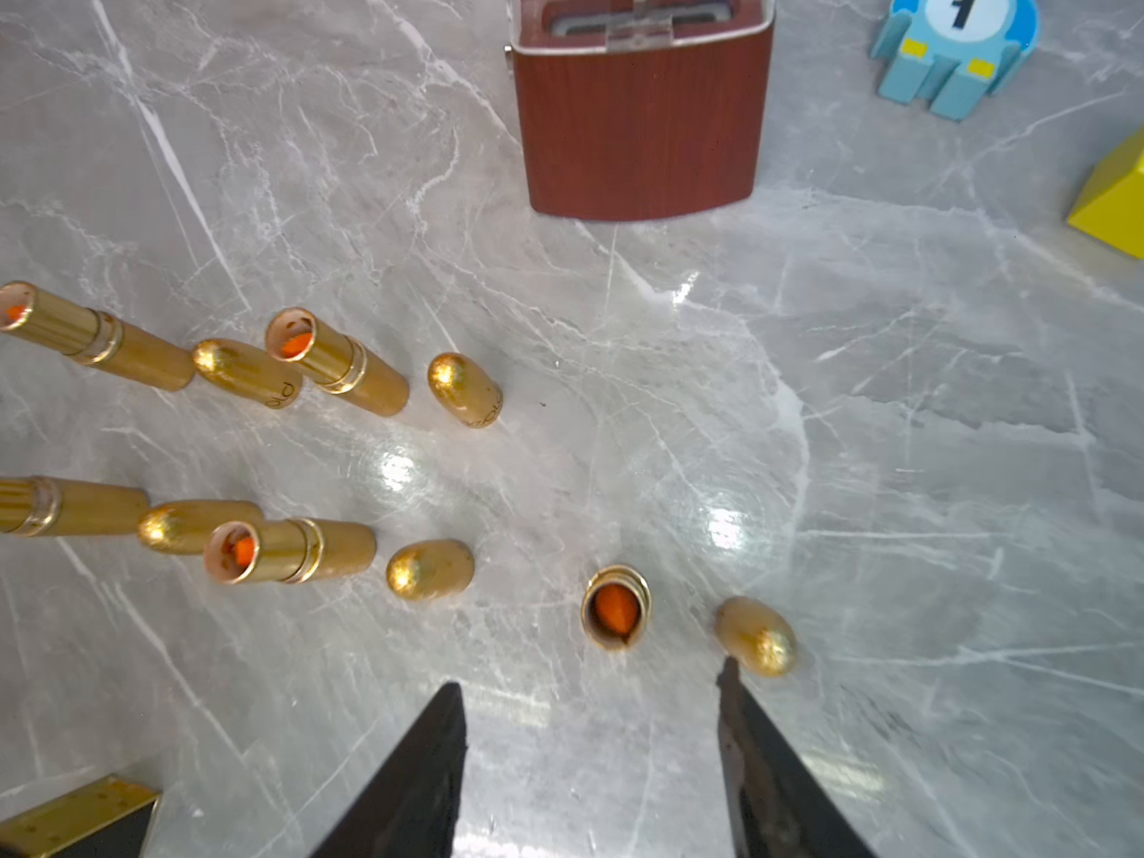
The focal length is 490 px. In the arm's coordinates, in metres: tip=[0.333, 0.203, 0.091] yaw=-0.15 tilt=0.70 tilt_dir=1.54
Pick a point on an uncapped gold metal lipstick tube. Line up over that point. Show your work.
Uncapped gold metal lipstick tube: at (616, 608)
Going straight down, the gripper lands at: (618, 640)
Error right in the image ≈ 0.003 m
Error up in the image ≈ 0.016 m
Image right, in the arm's axes = (cos(yaw), sin(yaw)) = (cos(-0.15), sin(-0.15)) = (0.989, -0.149)
Image up, in the arm's axes = (-sin(yaw), cos(yaw)) = (0.149, 0.989)
Move = error right × image right + error up × image up = 0.003 × (0.989, -0.149) + 0.016 × (0.149, 0.989) = (0.005, 0.015) m
Target = tip + move = (0.333, 0.203) + (0.005, 0.015) = (0.338, 0.218) m
Distance to move = √(0.005² + 0.015²) = 0.016 m
Lined up before the move (within 0.02 m)? 0.016 < 0.02, so yes
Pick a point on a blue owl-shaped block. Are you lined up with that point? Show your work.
Blue owl-shaped block: at (954, 46)
Going straight down, the gripper lands at: (618, 640)
Error right in the image ≈ 0.133 m
Error up in the image ≈ 0.207 m
Image right, in the arm's axes = (cos(yaw), sin(yaw)) = (cos(-0.15), sin(-0.15)) = (0.989, -0.149)
Image up, in the arm's axes = (-sin(yaw), cos(yaw)) = (0.149, 0.989)
Move = error right × image right + error up × image up = 0.133 × (0.989, -0.149) + 0.207 × (0.149, 0.989) = (0.162, 0.185) m
Target = tip + move = (0.333, 0.203) + (0.162, 0.185) = (0.495, 0.388) m
Distance to move = √(0.162² + 0.185²) = 0.246 m
Lined up (within 0.02 m)? 0.246 ≥ 0.02, so no
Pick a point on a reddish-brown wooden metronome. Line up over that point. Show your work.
Reddish-brown wooden metronome: at (643, 129)
Going straight down, the gripper lands at: (618, 640)
Error right in the image ≈ 0.012 m
Error up in the image ≈ 0.167 m
Image right, in the arm's axes = (cos(yaw), sin(yaw)) = (cos(-0.15), sin(-0.15)) = (0.989, -0.149)
Image up, in the arm's axes = (-sin(yaw), cos(yaw)) = (0.149, 0.989)
Move = error right × image right + error up × image up = 0.012 × (0.989, -0.149) + 0.167 × (0.149, 0.989) = (0.037, 0.163) m
Target = tip + move = (0.333, 0.203) + (0.037, 0.163) = (0.370, 0.366) m
Distance to move = √(0.037² + 0.163²) = 0.167 m
Lined up before the move (within 0.02 m)? 0.167 ≥ 0.02, so no
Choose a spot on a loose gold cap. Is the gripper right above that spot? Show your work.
Loose gold cap: at (464, 392)
Going straight down, the gripper lands at: (618, 640)
Error right in the image ≈ -0.050 m
Error up in the image ≈ 0.077 m
Image right, in the arm's axes = (cos(yaw), sin(yaw)) = (cos(-0.15), sin(-0.15)) = (0.989, -0.149)
Image up, in the arm's axes = (-sin(yaw), cos(yaw)) = (0.149, 0.989)
Move = error right × image right + error up × image up = -0.050 × (0.989, -0.149) + 0.077 × (0.149, 0.989) = (-0.038, 0.084) m
Target = tip + move = (0.333, 0.203) + (-0.038, 0.084) = (0.295, 0.287) m
Distance to move = √((-0.038)² + 0.084²) = 0.092 m
Lined up (within 0.02 m)? 0.092 ≥ 0.02, so no
